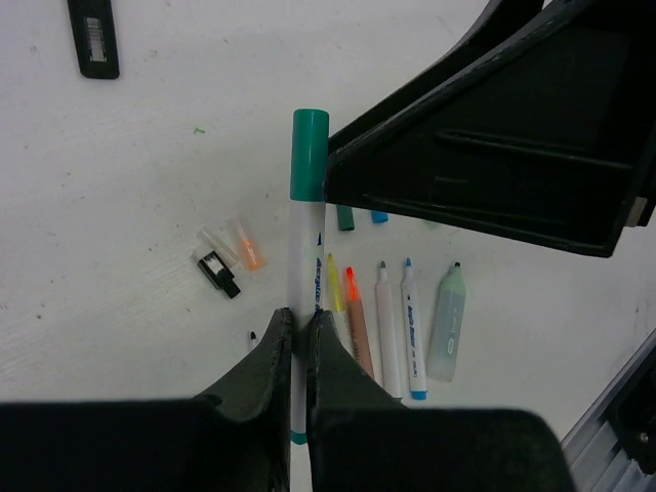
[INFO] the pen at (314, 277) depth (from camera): 14 cm
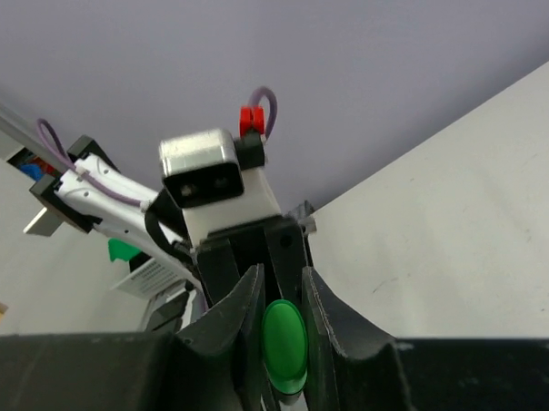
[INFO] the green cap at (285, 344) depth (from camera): 11 cm
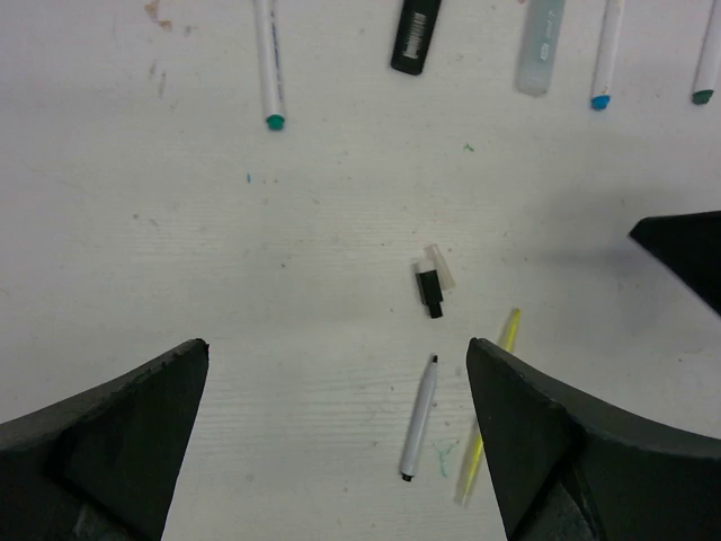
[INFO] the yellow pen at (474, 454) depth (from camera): 31 cm
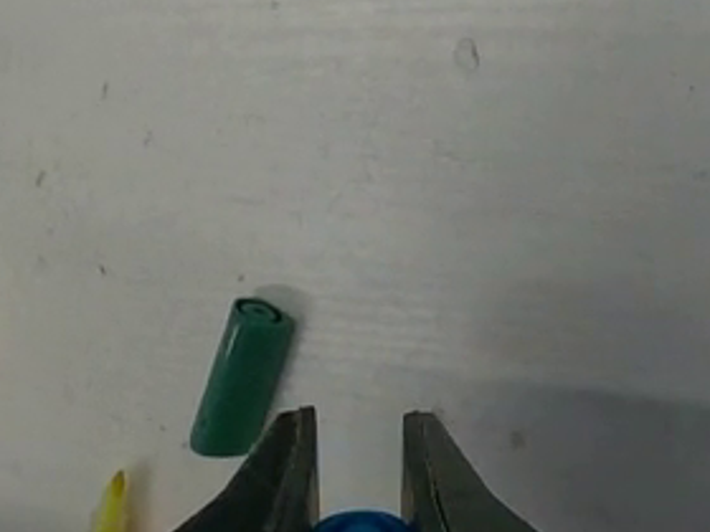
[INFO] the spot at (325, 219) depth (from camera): 18 cm
